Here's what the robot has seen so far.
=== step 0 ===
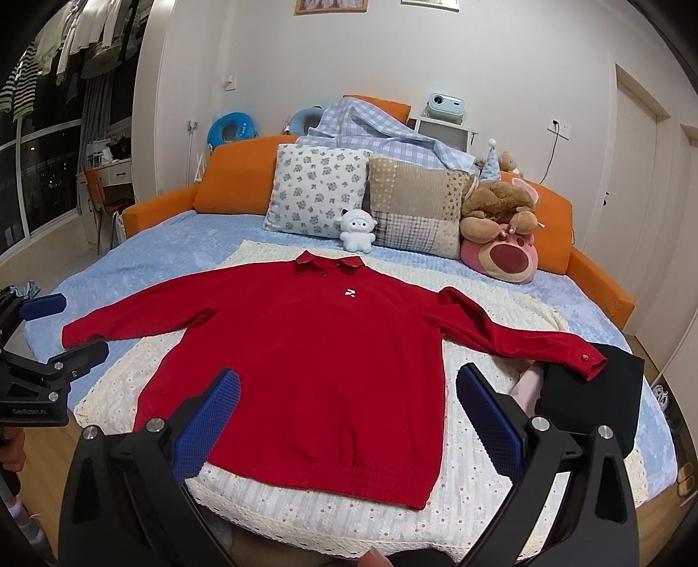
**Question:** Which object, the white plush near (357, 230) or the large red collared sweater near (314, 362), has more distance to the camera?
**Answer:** white plush

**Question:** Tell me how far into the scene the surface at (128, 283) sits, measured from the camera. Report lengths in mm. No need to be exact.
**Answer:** 643

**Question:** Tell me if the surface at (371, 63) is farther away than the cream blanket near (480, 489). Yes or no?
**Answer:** Yes

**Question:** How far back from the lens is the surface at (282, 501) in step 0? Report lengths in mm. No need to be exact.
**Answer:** 261

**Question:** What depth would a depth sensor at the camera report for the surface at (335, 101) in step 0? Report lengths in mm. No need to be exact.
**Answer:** 1206

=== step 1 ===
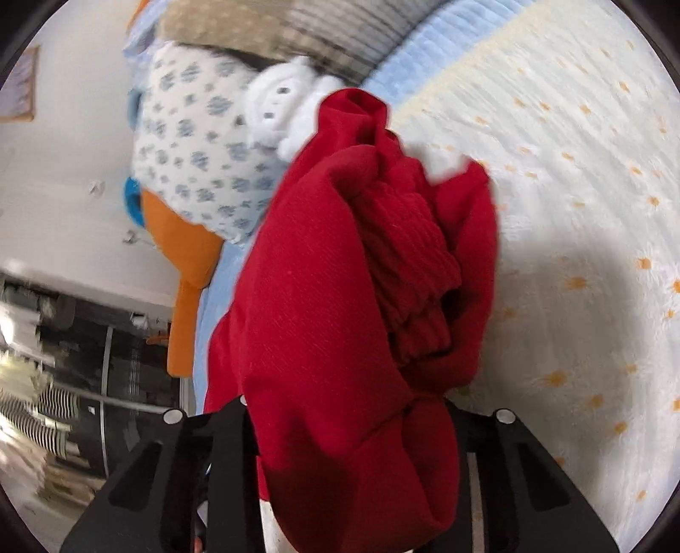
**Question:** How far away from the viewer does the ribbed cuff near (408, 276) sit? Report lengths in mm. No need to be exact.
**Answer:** 80

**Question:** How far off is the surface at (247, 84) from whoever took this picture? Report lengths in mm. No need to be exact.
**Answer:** 302

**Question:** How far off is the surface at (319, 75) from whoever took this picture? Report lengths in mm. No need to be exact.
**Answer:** 267

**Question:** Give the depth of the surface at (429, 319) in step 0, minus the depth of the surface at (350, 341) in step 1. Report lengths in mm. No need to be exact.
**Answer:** 537

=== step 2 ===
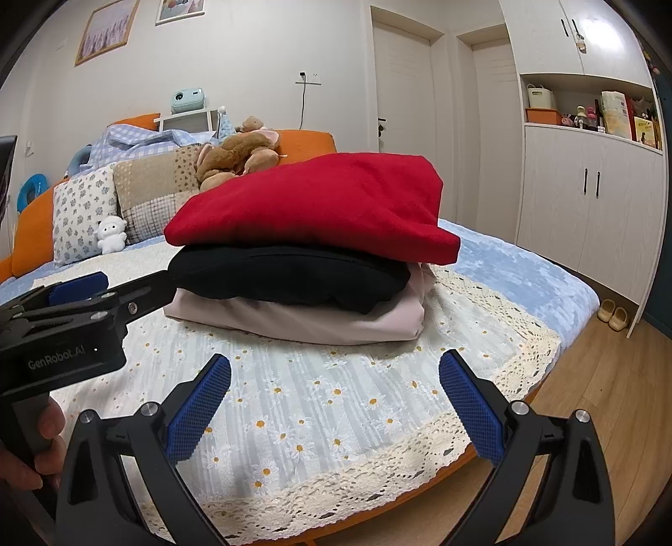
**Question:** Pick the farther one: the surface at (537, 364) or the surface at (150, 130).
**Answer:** surface at (150, 130)

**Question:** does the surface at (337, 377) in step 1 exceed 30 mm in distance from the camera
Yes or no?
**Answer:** Yes

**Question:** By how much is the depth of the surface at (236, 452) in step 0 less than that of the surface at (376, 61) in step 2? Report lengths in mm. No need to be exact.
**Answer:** 1101

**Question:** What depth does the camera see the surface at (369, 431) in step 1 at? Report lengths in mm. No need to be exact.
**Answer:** 62

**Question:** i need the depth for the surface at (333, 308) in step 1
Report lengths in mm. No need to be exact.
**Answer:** 66

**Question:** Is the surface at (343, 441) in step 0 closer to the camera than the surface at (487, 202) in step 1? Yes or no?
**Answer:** No

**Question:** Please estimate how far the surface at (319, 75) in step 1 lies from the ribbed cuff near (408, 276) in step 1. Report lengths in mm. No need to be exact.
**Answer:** 335

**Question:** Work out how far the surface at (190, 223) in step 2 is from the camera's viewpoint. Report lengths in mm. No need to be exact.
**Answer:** 244

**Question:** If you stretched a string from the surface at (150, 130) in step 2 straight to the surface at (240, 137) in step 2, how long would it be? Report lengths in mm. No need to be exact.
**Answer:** 590

